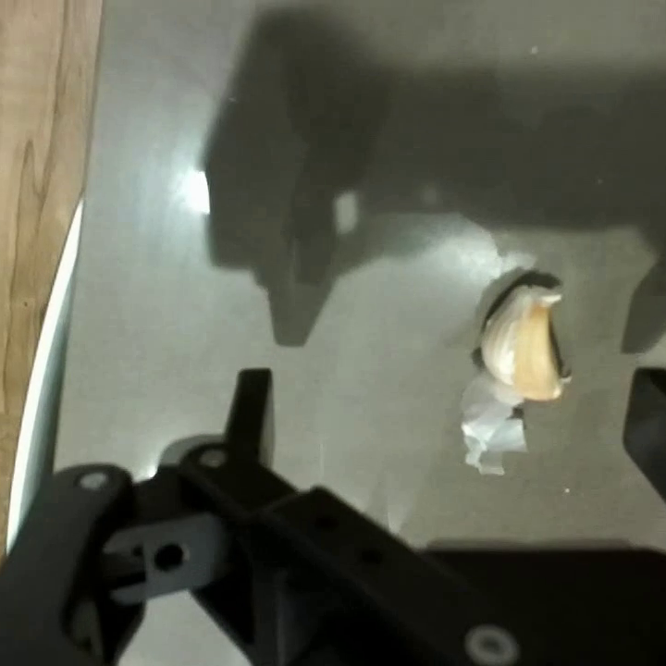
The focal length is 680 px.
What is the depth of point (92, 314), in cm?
17.8
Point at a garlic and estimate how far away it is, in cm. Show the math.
Position in the image: (520, 357)
Opposite edges: (517, 286), (527, 399)
Size in the image = √((527 - 517)² + (399 - 286)²) = 113 px
Actual size ≈ 2.9 cm
Distance from the camera = focal length × actual size / size in the image = 680 × 2.9 / 113 = 17.5 cm
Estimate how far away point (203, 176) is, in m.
0.158
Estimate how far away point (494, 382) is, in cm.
18.4
